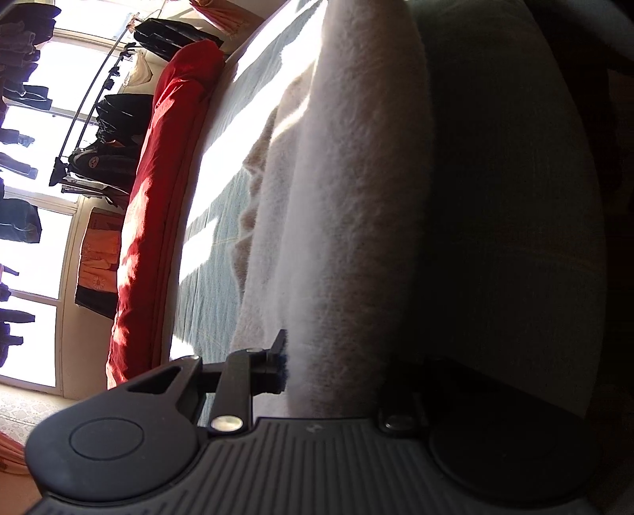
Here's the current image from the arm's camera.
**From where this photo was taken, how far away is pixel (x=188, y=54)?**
0.782 metres

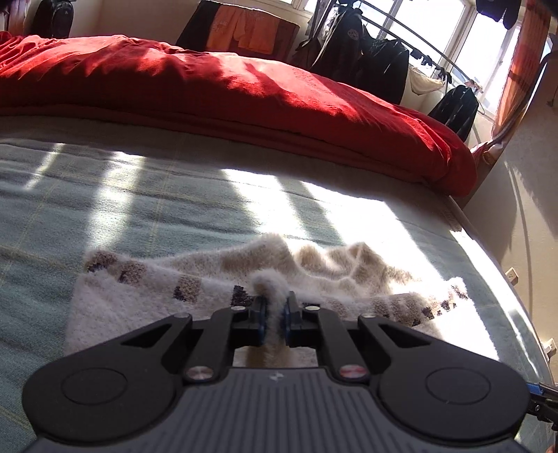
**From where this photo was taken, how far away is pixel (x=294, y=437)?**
0.038 metres

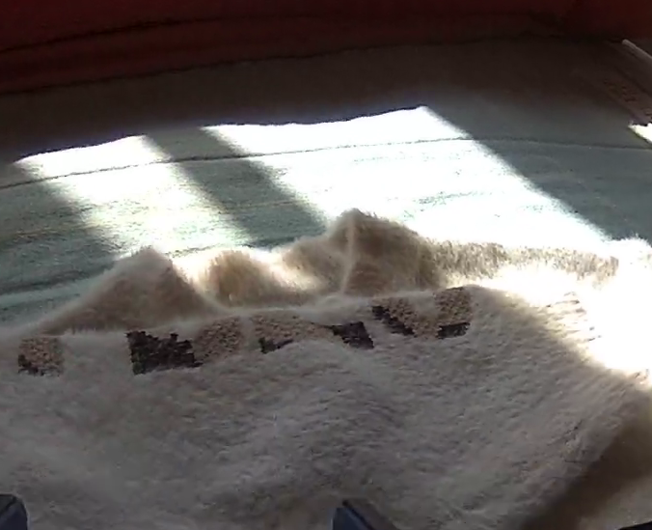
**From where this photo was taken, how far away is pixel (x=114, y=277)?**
0.337 metres

